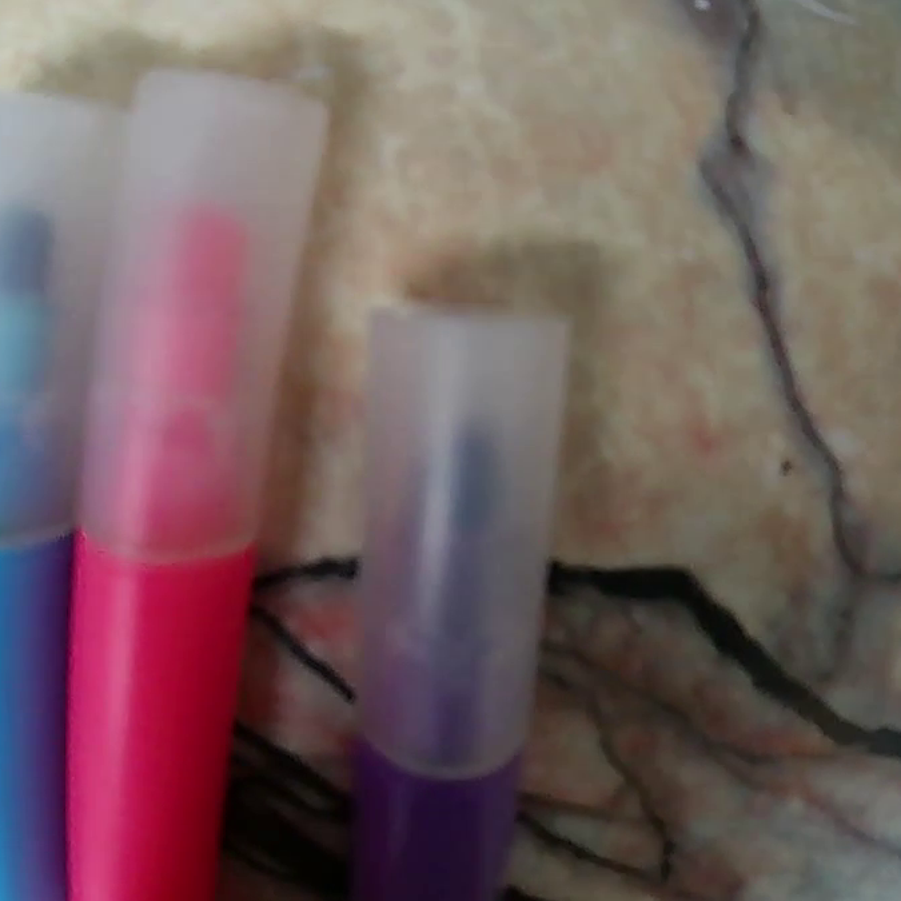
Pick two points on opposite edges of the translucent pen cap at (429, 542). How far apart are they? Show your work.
Physical size: about 1.4 cm
Edge pixels: (366, 538), (547, 550)
Size in pixels = sqrt((547 - 366)^2 + (550 - 538)^2) = 181 px
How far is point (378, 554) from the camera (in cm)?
6.7
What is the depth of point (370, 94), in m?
0.07
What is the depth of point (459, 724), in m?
0.07
